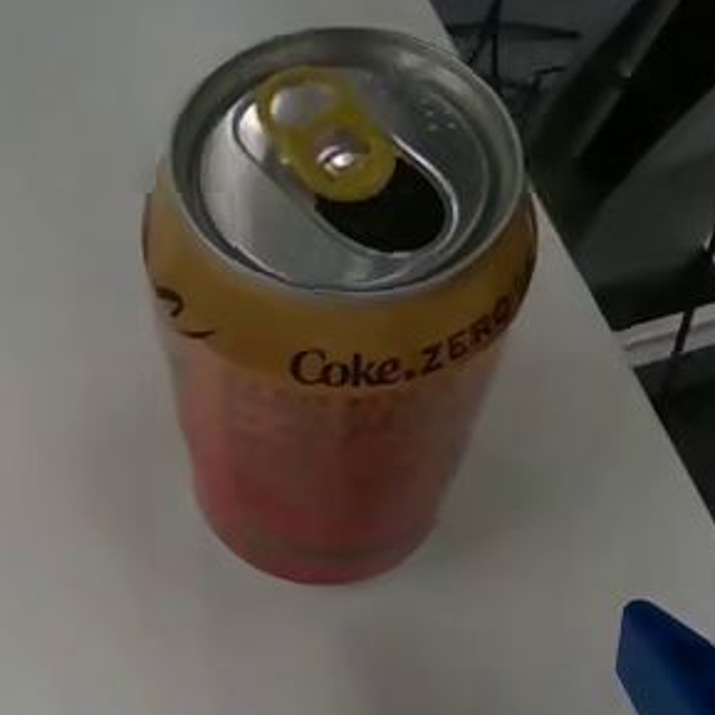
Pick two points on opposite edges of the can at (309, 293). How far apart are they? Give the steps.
True size ≈ 6.2 cm
Endpoints: (144, 227), (493, 367)
Size in pixels = sqrt((493 - 144)^2 + (367 - 227)^2) = 376 px
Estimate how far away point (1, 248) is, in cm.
29.9
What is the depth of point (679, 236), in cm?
63.9
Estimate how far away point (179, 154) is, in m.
0.153
